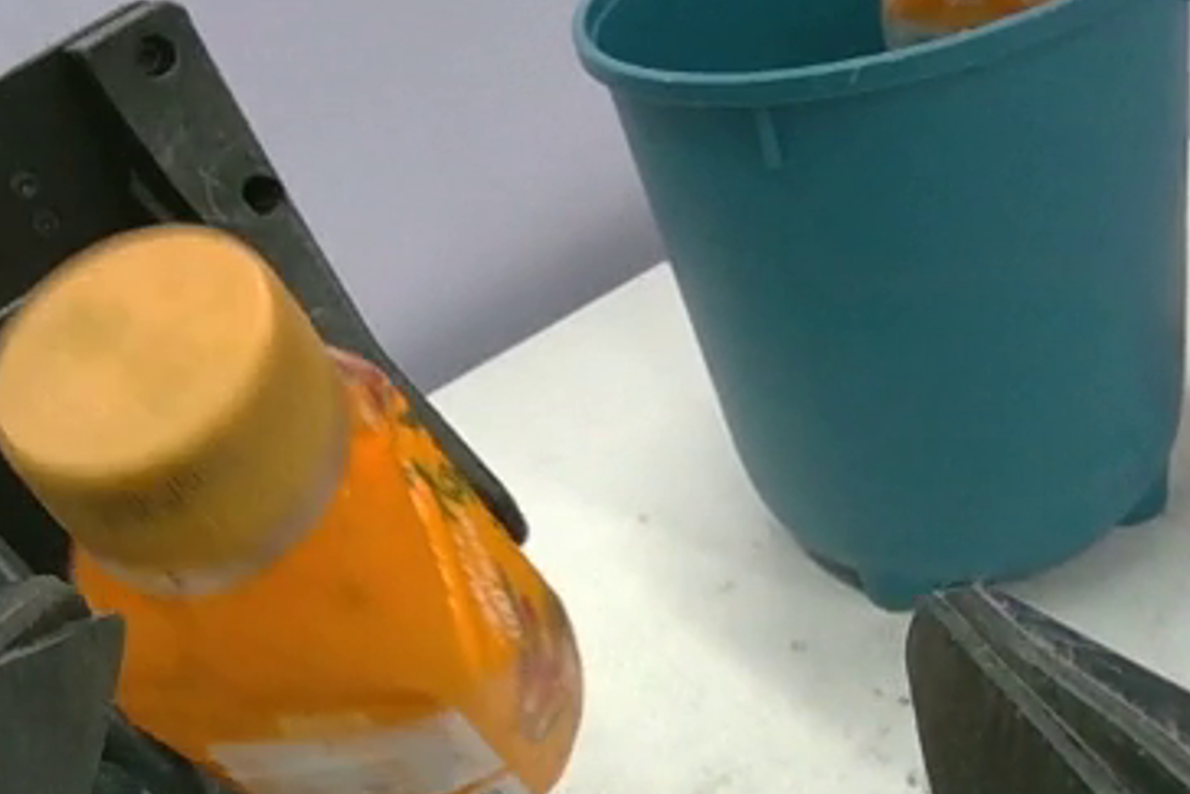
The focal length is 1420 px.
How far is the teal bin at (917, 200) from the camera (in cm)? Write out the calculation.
True size ≈ 20.5 cm
Opposite edges: (687, 316), (1185, 118)
Size in the image = sqrt((1185 - 687)^2 + (316 - 118)^2) = 536 px
Distance from the camera = focal length * true size / size in the image = 1420 * 20.5 / 536 = 54.3 cm
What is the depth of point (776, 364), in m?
0.580
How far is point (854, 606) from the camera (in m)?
0.657
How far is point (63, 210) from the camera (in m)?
0.264
